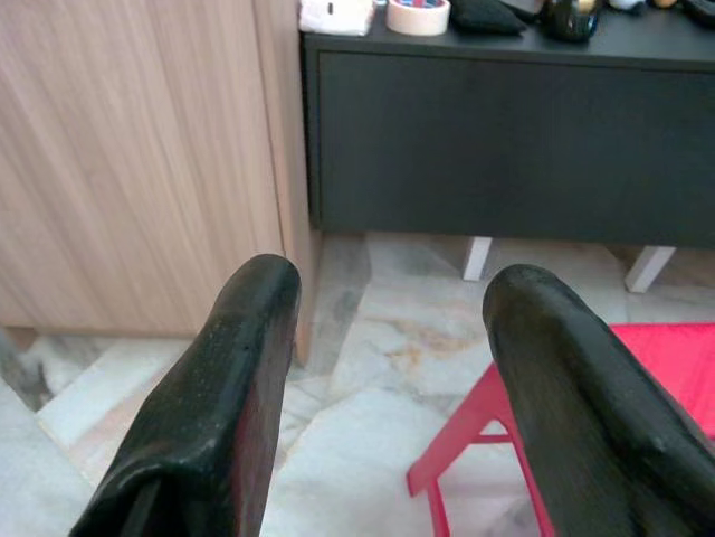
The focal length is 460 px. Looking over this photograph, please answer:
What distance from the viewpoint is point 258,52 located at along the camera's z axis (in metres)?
0.481

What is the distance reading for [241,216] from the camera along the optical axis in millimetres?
641

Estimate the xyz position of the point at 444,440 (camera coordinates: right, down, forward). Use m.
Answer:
(0.112, 0.227, 0.601)

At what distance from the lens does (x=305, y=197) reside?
78.2cm

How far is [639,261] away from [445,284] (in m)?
0.450

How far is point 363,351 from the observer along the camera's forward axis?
0.934 meters

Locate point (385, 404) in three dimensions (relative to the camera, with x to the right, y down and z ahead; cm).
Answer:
(4.9, 25.3, 85.2)

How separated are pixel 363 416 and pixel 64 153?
0.626 meters

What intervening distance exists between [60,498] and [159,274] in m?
0.388

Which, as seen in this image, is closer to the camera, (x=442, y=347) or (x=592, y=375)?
(x=592, y=375)

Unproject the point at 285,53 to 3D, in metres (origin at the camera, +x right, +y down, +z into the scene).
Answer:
(-0.091, -0.264, 0.548)

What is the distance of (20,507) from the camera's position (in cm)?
70.9

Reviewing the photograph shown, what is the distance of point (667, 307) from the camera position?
105.0 cm

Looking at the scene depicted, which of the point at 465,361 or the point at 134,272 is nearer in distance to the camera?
the point at 134,272

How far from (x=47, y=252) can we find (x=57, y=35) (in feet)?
1.188

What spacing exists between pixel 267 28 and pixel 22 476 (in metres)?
0.795

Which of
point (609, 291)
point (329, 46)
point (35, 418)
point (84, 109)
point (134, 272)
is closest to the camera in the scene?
point (84, 109)

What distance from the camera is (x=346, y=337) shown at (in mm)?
957

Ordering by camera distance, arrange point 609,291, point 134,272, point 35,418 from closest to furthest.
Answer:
1. point 134,272
2. point 35,418
3. point 609,291

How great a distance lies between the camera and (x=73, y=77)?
50.9 cm

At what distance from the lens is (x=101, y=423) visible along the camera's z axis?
0.805 m

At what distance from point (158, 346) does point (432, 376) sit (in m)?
0.560

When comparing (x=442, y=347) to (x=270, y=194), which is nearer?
(x=270, y=194)
